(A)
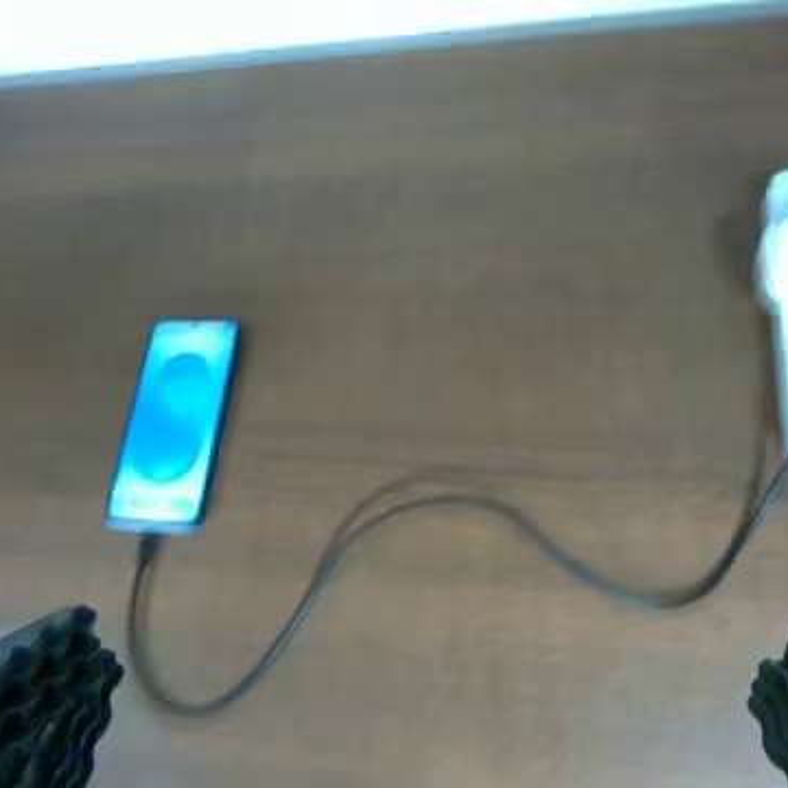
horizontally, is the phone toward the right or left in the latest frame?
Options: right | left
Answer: left
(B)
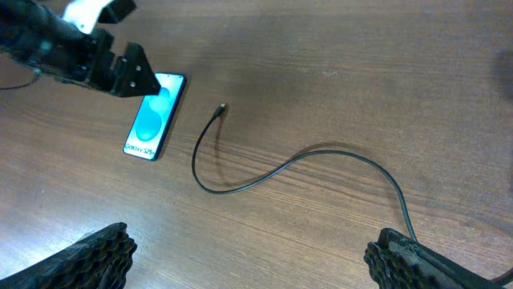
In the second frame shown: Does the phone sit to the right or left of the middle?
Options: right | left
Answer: left
